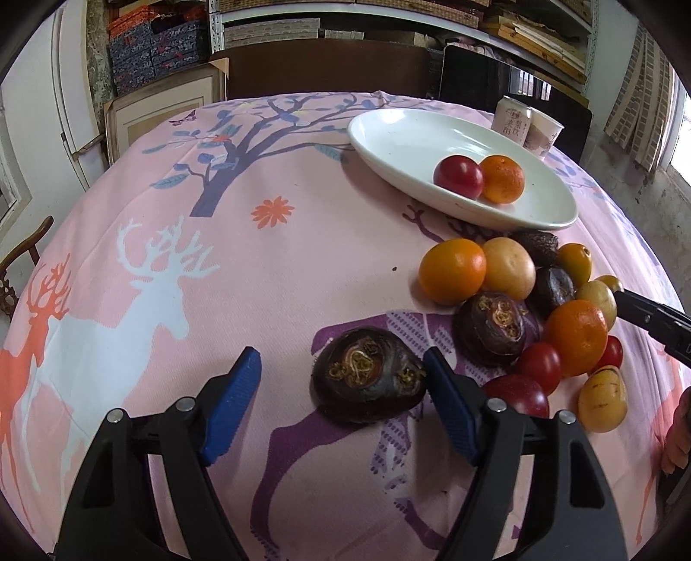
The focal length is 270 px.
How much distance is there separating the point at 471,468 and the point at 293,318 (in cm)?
11.8

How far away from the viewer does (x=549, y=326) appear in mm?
117

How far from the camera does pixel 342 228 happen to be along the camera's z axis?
0.182m

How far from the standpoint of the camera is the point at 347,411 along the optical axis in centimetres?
9.6

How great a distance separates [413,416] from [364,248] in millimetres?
106

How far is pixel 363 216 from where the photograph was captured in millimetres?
191

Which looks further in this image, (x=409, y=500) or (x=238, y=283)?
(x=238, y=283)

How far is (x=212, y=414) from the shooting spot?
2.73 inches

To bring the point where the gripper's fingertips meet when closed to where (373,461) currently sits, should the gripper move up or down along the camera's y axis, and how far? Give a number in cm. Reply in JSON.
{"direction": "down", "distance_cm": 4.1}

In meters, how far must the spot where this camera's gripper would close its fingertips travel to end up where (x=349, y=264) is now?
0.057

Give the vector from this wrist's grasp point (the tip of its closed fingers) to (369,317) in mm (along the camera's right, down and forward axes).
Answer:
(15, -17, 10)

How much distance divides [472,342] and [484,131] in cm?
33.3

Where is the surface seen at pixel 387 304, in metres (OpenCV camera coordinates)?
(0.026, 0.011, 0.146)

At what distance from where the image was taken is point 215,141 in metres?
0.286

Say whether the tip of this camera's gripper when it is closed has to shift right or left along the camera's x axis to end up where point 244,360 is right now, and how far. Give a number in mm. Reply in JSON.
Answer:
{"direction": "left", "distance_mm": 40}

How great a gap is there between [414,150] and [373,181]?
0.094 metres

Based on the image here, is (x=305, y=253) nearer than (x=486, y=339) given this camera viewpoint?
No

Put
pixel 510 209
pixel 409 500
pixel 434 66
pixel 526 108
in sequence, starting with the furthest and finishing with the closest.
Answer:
1. pixel 434 66
2. pixel 526 108
3. pixel 510 209
4. pixel 409 500

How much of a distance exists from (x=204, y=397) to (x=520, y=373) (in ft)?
0.456

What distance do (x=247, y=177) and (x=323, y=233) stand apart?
110 mm

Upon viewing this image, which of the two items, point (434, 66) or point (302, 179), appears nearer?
point (302, 179)

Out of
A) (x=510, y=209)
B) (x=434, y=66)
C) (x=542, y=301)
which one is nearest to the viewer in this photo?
(x=542, y=301)

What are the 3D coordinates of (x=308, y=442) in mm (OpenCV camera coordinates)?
(-14, 68, 100)

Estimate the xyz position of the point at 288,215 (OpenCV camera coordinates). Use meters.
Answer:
(-0.039, -0.051, 0.189)

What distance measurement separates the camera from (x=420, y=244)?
0.177 m

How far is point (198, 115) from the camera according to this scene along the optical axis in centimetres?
37.2

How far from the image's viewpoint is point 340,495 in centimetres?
8.5
